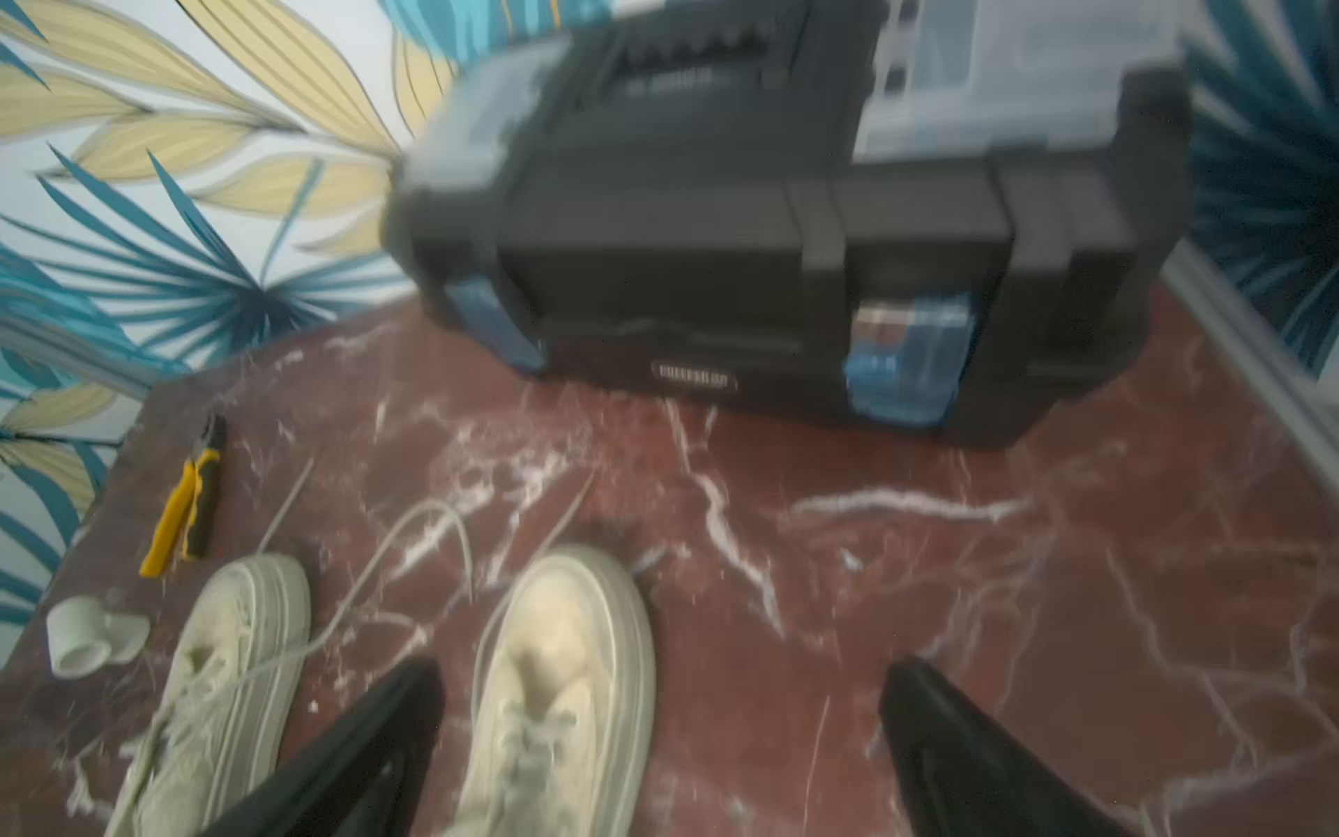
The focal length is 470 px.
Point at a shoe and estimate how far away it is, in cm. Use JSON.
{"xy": [206, 751], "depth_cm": 31.8}
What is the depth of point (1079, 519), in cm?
26.0
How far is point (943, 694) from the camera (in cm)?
8.1
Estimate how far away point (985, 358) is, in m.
0.196
